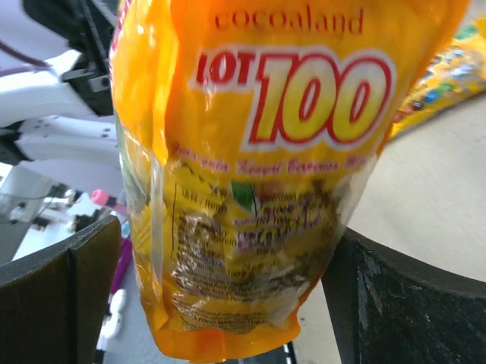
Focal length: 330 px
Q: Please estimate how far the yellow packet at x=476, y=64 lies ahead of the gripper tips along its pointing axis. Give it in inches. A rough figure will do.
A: approximately 6 inches
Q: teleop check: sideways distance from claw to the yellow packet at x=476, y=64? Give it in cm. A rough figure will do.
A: right by 20 centimetres
